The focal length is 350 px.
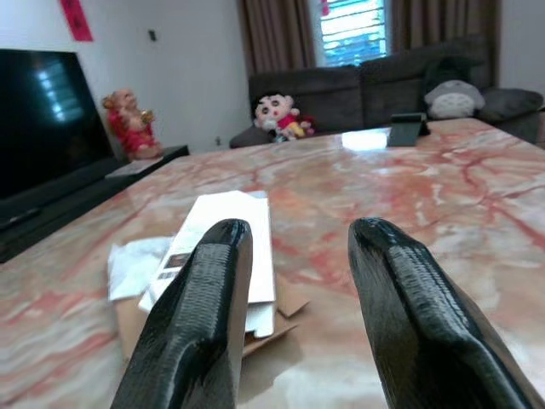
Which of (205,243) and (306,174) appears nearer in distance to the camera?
(205,243)

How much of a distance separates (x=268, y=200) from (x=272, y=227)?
106mm

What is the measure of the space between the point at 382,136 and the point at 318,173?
274 millimetres

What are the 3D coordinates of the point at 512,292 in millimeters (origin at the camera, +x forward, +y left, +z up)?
(276, -187, -73)

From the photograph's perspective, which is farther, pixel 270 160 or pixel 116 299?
pixel 270 160

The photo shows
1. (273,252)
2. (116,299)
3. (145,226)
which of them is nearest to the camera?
(116,299)

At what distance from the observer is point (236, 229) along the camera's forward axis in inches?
3.43

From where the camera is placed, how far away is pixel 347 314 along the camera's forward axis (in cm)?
28.8

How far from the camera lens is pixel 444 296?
0.198 feet

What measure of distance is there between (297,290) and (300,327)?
2.06 inches

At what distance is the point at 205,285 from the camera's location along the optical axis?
0.064 metres

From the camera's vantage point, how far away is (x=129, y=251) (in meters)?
0.423

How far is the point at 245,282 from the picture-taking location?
0.084m

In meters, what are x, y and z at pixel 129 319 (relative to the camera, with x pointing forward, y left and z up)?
(0.307, 0.131, -0.105)

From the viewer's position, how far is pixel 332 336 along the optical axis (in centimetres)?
26.8

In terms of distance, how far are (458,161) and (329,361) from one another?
1.530 ft

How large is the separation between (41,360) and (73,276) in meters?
0.162

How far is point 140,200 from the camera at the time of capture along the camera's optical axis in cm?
72.4

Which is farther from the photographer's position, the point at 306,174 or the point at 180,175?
the point at 180,175

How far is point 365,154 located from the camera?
72.7 cm

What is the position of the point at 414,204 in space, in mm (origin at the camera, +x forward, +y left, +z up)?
(459, -181, -5)

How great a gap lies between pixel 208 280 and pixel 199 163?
2.999 ft

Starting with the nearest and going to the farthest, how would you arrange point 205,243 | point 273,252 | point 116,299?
point 205,243
point 116,299
point 273,252
